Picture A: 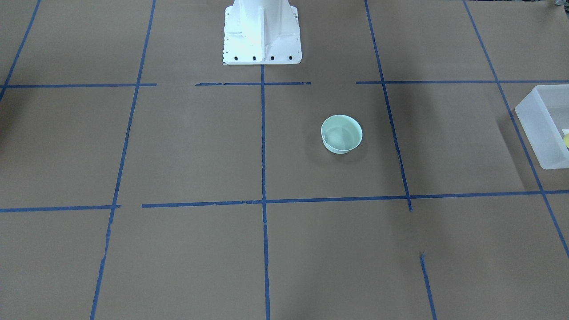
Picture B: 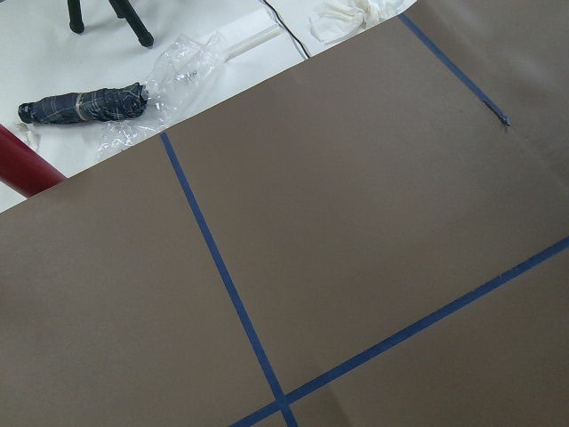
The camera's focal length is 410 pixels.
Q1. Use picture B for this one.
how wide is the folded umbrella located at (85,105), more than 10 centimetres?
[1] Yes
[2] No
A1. [2]

